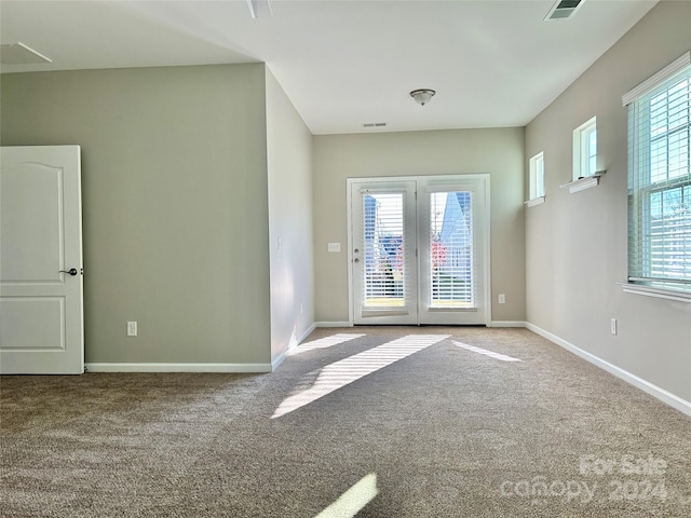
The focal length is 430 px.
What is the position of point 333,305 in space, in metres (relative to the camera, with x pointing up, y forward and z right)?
(-0.65, 5.95, -0.17)

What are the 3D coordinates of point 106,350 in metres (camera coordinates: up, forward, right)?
(-0.80, 3.78, -2.10)

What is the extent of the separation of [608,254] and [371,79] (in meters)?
2.53

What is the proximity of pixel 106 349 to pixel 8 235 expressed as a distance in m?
1.26

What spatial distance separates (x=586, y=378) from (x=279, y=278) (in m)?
2.68

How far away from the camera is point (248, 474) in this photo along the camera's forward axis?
6.47ft

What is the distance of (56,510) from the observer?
1729 millimetres

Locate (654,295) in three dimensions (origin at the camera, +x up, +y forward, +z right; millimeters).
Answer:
(-239, 2855, 2047)

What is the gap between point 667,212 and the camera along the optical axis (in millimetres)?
2795

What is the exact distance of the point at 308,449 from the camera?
7.23ft

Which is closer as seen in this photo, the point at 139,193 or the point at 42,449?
the point at 42,449

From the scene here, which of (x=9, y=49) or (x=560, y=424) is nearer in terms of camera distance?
(x=560, y=424)

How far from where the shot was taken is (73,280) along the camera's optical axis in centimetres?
369

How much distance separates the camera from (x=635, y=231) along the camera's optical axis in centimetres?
312

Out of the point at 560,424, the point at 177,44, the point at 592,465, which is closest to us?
the point at 592,465

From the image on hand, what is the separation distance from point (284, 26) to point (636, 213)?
2836 mm

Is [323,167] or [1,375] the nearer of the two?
[1,375]

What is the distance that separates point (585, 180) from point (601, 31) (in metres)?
1.19

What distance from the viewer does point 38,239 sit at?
3674 mm

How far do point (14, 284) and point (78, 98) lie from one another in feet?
5.55

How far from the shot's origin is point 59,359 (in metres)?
3.71

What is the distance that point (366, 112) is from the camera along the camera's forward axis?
4.98 m

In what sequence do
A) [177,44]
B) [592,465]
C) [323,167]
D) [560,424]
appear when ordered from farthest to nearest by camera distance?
[323,167]
[177,44]
[560,424]
[592,465]
